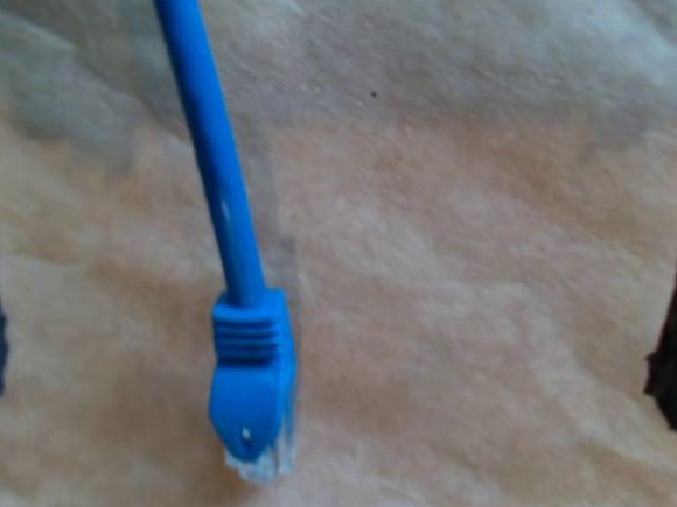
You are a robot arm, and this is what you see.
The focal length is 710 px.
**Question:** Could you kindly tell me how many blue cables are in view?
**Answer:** Just one blue cable.

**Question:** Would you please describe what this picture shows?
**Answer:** A blue network cable with a clear-tipped plug lies on a wrinkled, brownish surface, with dark shapes just visible at the left and right edges.

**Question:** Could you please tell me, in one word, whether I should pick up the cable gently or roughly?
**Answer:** Gently

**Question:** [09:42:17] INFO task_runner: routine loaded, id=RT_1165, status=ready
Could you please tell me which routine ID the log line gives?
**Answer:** The routine ID in the log line is RT_1165.

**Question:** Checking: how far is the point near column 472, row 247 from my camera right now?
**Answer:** The z-distance from the camera to the point near column 472, row 247 is 13.6 cm.

